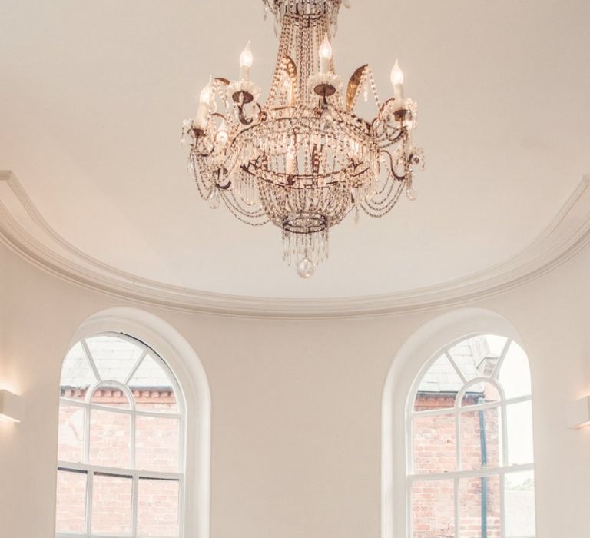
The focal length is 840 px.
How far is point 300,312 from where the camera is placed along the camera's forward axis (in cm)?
669

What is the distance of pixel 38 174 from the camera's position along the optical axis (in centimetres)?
423

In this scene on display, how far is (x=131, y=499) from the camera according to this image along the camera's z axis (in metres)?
6.23

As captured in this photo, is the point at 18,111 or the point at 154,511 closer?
the point at 18,111

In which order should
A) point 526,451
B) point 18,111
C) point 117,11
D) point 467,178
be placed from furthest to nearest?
point 526,451 → point 467,178 → point 18,111 → point 117,11

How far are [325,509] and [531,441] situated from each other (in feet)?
5.27

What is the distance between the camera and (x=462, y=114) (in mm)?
3619

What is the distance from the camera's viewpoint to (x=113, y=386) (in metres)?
6.38

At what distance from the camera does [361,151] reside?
8.98 feet

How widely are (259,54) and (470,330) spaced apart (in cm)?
373

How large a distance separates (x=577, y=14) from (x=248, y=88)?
3.99 ft

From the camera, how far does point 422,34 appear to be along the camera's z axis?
3033 millimetres

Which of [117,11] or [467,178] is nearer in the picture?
[117,11]

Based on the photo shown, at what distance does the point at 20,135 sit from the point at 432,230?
246 centimetres

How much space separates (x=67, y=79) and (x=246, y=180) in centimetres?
91

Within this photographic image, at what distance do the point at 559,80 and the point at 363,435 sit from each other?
3721 millimetres

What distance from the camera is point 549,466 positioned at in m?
5.19

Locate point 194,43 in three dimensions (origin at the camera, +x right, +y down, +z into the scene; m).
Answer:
(-0.37, -0.83, 3.10)

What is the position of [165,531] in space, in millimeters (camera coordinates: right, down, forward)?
(-976, 1979, 6344)

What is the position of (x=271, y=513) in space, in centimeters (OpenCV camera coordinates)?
(-17, 183, 627)

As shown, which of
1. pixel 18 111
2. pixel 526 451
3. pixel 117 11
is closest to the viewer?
pixel 117 11

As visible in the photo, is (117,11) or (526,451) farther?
(526,451)

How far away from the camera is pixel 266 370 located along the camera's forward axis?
6.60 meters
